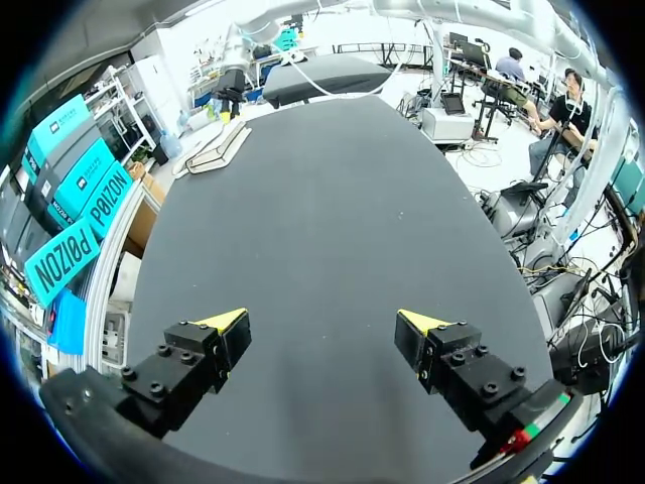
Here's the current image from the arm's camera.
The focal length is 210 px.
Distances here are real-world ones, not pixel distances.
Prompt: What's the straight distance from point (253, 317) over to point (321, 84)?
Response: The distance is about 42.1 inches.

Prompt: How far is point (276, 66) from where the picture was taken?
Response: About 59.5 inches from the camera.

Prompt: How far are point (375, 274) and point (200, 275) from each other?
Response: Close to 10.7 inches.

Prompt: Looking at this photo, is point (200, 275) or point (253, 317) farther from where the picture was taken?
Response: Point (200, 275) lies farther out.

